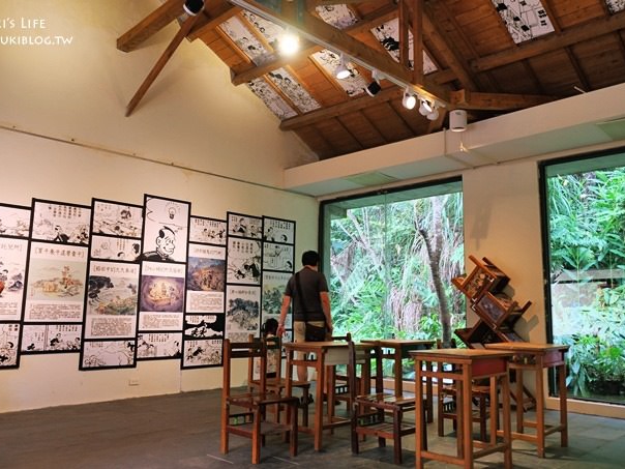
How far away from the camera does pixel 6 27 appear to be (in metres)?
5.24

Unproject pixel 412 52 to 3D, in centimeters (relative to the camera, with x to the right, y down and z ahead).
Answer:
(119, -216, 619)

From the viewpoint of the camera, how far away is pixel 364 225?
7.99 metres

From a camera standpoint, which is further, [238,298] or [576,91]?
[238,298]

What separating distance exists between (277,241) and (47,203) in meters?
3.29

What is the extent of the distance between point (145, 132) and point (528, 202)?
4.65 m

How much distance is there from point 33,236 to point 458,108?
190 inches

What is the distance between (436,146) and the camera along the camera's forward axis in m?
6.30

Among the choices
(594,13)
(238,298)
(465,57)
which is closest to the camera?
(594,13)

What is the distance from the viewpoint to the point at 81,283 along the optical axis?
5.59 m

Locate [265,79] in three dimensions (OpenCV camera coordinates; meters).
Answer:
(-0.67, -2.20, 7.34)

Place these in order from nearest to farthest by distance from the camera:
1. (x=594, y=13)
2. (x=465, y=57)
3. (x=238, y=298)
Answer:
(x=594, y=13)
(x=465, y=57)
(x=238, y=298)

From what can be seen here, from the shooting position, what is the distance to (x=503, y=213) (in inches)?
247

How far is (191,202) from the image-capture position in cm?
668

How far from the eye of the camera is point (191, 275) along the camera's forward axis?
658 cm

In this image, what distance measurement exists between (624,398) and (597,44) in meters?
3.59

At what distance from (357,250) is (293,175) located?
1.51m

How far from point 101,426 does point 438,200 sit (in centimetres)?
502

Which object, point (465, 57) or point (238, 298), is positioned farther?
point (238, 298)

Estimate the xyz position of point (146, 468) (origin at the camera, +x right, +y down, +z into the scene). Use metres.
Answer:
(-1.06, 1.50, 3.29)

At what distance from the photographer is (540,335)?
5.82m

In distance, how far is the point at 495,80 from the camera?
6.13 metres

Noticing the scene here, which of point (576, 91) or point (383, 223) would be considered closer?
point (576, 91)
